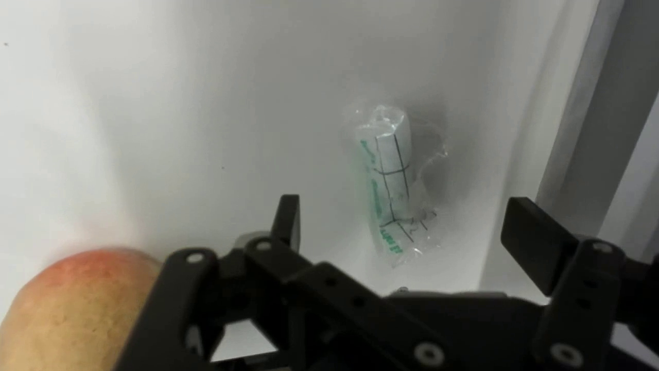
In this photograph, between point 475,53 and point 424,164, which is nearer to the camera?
point 475,53

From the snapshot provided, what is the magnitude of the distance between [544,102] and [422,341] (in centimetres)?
16.9

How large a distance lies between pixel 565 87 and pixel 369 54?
0.102 metres

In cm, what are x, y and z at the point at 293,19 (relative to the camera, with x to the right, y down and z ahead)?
(-1.6, -6.9, 15.7)

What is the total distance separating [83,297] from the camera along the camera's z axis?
161 mm

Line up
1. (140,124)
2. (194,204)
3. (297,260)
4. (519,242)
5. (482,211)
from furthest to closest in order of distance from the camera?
(482,211), (194,204), (140,124), (519,242), (297,260)

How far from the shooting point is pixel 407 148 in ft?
0.636

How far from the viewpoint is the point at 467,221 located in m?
0.225

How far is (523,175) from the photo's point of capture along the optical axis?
213mm

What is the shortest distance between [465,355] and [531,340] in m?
0.013

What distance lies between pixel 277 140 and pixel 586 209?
167 mm

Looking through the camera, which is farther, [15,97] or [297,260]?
[15,97]

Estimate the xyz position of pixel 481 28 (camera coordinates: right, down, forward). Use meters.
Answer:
(0.068, -0.071, 0.170)

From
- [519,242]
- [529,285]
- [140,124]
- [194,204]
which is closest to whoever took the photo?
[519,242]

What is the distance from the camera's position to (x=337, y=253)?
0.727 feet

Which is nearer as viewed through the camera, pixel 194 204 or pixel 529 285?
pixel 194 204

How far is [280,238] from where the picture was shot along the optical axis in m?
0.123

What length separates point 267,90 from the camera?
0.169 metres

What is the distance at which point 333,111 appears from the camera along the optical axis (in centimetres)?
17.8

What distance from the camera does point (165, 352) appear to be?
2.97 inches

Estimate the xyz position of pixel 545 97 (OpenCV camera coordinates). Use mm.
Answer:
(108, -45, 191)

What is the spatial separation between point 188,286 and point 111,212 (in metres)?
0.118

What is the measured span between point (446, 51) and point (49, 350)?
20.8 cm
